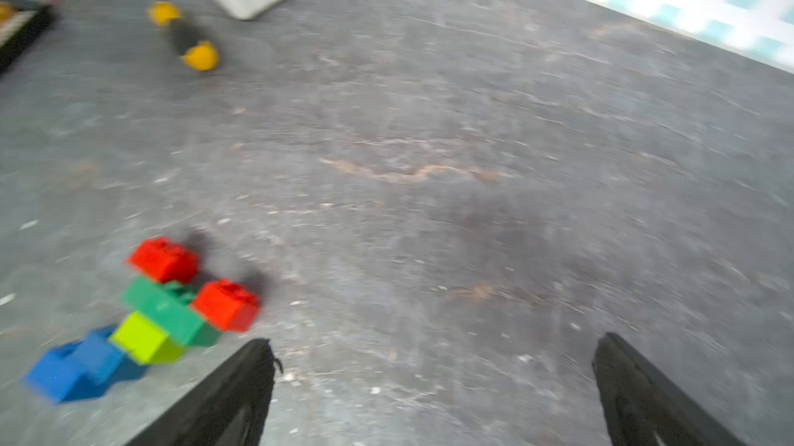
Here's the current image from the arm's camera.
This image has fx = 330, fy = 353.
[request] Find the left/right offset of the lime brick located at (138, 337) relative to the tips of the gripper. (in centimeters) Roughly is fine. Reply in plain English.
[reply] Roughly 20 centimetres left.
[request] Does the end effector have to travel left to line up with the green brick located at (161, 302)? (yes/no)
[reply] yes
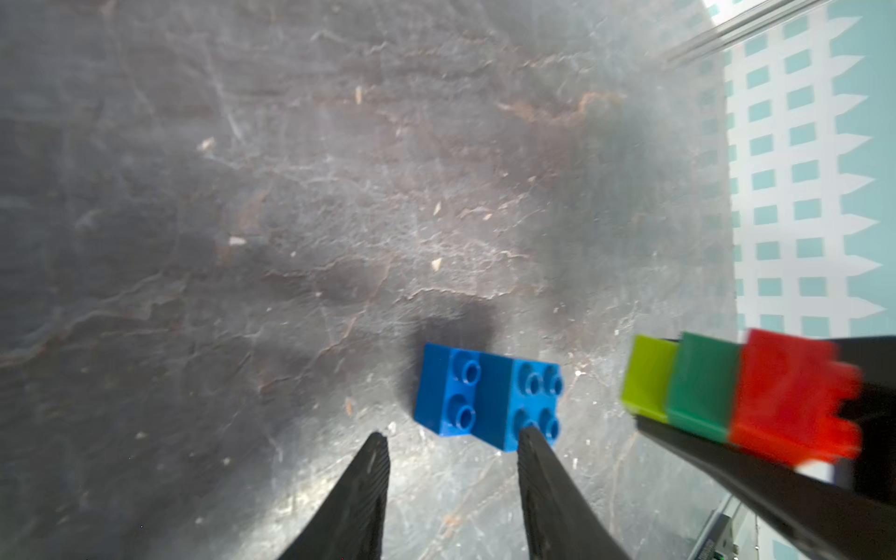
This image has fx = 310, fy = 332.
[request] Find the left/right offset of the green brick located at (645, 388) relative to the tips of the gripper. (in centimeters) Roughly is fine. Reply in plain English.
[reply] Roughly 9 centimetres right.
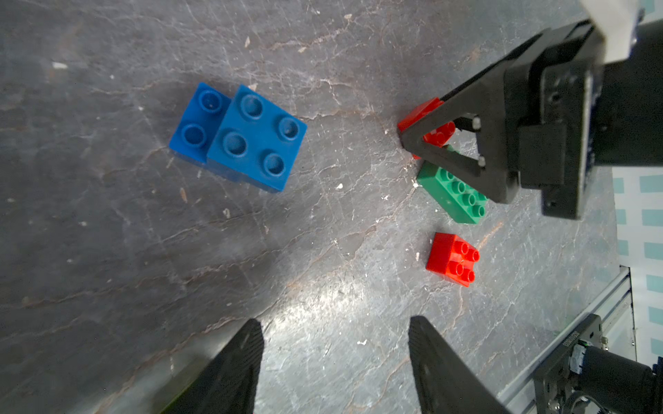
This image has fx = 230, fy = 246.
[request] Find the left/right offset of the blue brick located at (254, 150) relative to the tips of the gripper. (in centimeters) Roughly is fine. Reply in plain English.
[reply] Roughly 3 centimetres left.
